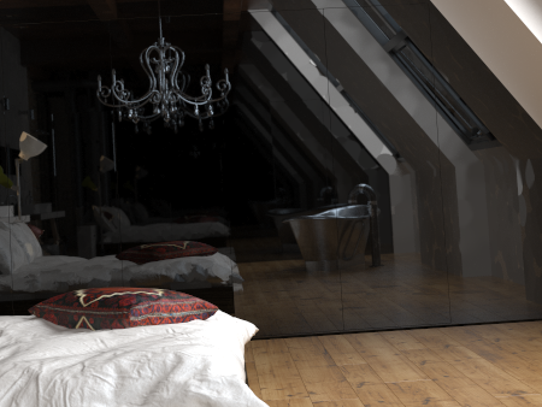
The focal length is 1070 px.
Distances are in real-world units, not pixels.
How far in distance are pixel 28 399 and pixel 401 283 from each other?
3.63 metres

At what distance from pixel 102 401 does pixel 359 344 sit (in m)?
2.93

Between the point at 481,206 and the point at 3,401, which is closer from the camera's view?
the point at 3,401

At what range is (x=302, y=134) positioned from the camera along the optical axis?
656 centimetres

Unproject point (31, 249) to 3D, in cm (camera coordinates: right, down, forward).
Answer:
(-144, 28, 649)

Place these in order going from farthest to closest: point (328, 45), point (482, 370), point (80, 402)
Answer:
1. point (328, 45)
2. point (482, 370)
3. point (80, 402)

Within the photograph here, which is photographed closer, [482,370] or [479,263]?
[482,370]

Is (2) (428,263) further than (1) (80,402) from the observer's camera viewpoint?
Yes

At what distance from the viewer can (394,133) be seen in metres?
6.59

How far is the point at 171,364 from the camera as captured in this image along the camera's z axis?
3.42m

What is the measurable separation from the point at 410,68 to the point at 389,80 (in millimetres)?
149

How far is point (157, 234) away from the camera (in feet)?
21.4

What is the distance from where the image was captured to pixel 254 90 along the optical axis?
6.54 m

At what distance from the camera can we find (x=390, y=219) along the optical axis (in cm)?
660

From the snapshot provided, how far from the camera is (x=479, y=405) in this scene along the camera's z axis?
169 inches

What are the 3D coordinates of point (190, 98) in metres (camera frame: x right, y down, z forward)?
(-0.49, -0.65, 6.53)

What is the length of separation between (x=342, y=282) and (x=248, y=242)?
0.62 m

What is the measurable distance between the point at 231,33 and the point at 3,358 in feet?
11.0

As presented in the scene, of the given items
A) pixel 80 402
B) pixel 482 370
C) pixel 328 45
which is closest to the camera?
pixel 80 402

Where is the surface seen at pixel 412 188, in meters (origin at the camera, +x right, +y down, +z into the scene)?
(0.87, -0.10, 6.60)

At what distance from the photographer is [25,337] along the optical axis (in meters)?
4.22

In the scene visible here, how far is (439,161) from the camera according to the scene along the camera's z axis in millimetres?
6605

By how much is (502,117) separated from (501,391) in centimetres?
252
